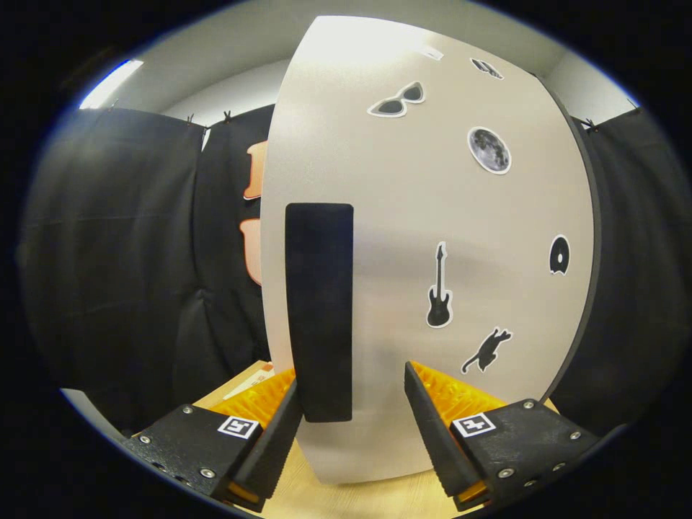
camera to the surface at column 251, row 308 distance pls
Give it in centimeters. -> 87.2
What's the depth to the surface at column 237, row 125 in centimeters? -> 85.7
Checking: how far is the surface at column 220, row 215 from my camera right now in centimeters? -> 86.5
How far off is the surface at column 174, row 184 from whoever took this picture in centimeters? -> 79.5
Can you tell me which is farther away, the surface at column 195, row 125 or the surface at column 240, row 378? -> surface at column 195, row 125
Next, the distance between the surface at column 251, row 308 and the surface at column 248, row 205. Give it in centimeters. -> 45.8
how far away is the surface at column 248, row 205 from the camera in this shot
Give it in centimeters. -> 83.5
